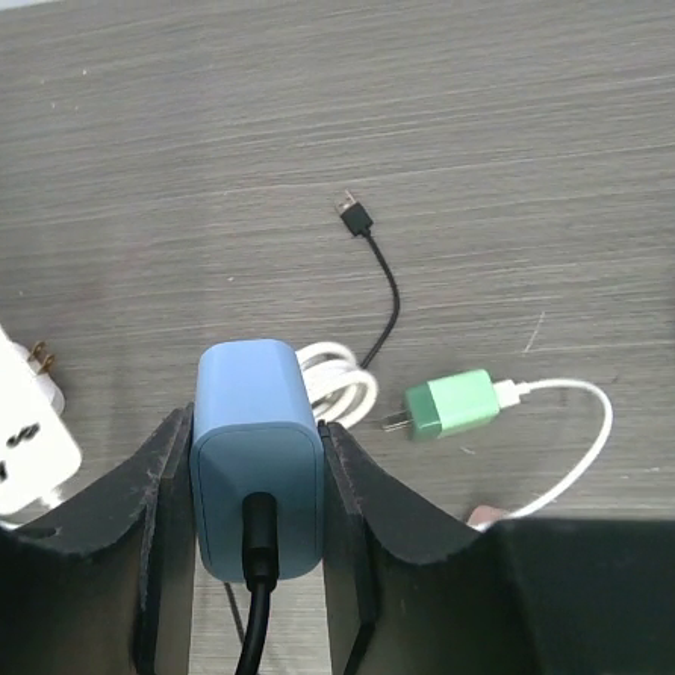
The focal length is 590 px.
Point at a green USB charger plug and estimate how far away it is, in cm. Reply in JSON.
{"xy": [462, 401], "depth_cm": 30.4}
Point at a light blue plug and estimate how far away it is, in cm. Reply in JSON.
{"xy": [258, 442], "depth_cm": 12.3}
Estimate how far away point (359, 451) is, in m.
0.118
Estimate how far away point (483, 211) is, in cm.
37.5
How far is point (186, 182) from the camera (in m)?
0.421
